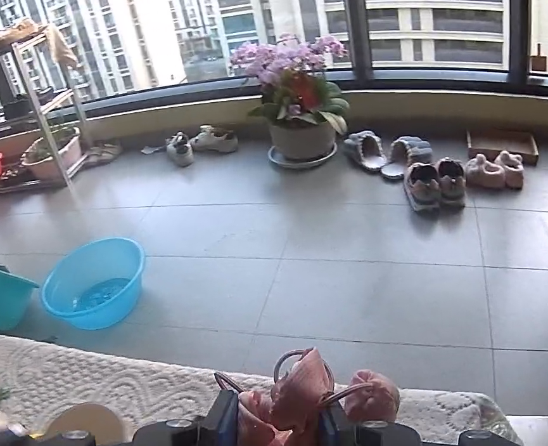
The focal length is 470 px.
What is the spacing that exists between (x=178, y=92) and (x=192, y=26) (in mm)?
326

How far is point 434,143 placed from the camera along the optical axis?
5.815 feet

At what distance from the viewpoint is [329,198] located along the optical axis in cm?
163.1

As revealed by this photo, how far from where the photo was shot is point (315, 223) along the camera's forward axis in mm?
1527

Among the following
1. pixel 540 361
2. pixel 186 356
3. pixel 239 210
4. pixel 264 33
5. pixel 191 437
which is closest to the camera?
pixel 191 437

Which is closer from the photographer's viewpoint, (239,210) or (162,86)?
(239,210)

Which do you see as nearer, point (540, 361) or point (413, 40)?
point (540, 361)

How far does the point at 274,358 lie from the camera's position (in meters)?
1.108

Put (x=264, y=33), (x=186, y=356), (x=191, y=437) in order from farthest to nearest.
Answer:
(x=264, y=33)
(x=186, y=356)
(x=191, y=437)

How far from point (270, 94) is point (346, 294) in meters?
0.902

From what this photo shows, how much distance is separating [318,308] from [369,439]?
1.154 meters

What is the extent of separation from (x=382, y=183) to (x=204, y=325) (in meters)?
0.819

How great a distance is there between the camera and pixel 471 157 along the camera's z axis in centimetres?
163.8

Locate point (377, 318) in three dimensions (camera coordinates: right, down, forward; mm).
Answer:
(261, 238, 1156)

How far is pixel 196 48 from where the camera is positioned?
2156 mm

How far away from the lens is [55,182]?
2202 mm

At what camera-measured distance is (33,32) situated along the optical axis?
1863 millimetres

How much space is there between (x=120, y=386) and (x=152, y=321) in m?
0.884

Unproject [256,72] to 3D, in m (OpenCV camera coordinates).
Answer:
(-0.065, -0.568, 1.713)

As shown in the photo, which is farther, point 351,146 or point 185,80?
point 185,80

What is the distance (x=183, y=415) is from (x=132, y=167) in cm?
189.8

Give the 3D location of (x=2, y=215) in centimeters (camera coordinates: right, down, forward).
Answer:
(-137.3, -8.0, 212.8)

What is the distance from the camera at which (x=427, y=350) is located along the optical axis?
41.07 inches
